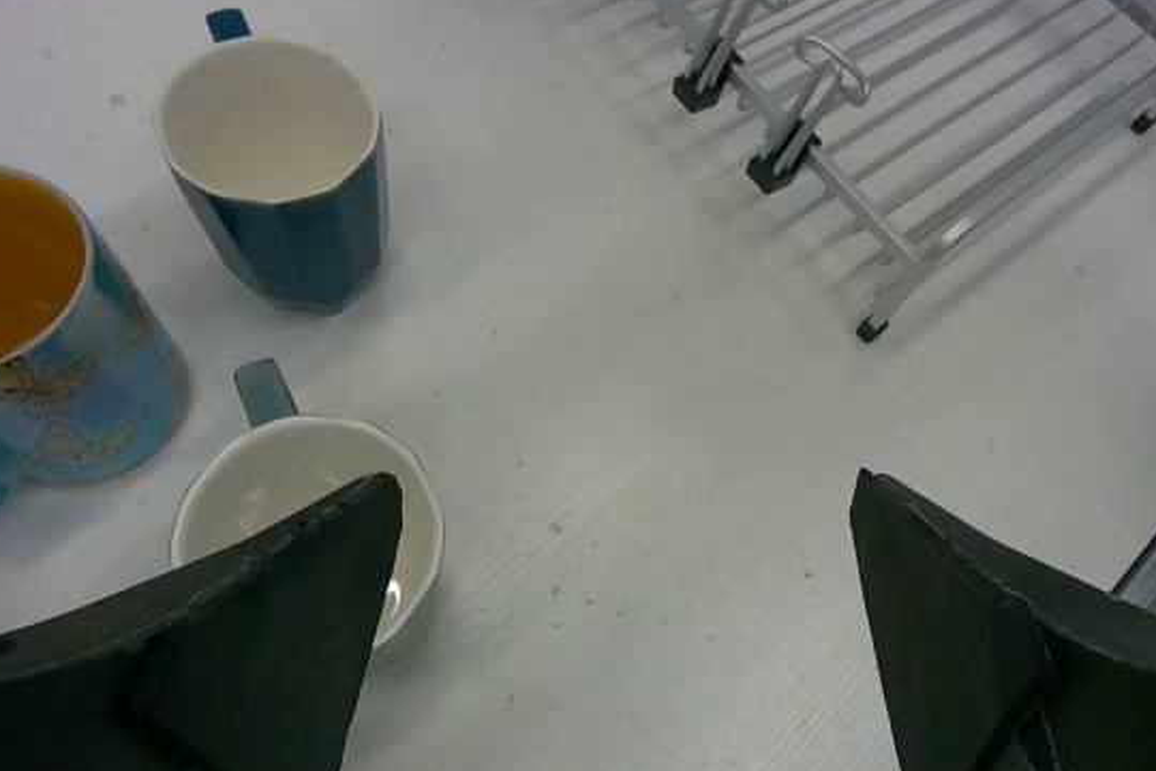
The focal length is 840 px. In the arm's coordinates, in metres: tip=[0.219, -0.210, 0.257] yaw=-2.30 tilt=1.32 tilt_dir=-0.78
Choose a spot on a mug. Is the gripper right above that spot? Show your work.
Mug: at (268, 127)
Where the gripper would land: (539, 701)
Gap right in the picture ≈ -0.126 m
Gap up in the picture ≈ 0.198 m
Picture right, in the arm's axes = (cos(yaw), sin(yaw)) = (cos(-2.30), sin(-2.30)) = (-0.666, -0.746)
Picture up, in the arm's axes = (-sin(yaw), cos(yaw)) = (0.746, -0.666)
Move = gap right × picture right + gap up × picture up = -0.126 × (-0.666, -0.746) + 0.198 × (0.746, -0.666) = (0.232, -0.038) m
Target = tip + move = (0.219, -0.210) + (0.232, -0.038) = (0.451, -0.248) m
Length of the move = √(0.232² + (-0.038)²) = 0.235 m
Lined up (within 0.02 m)? 0.235 ≥ 0.02, so no
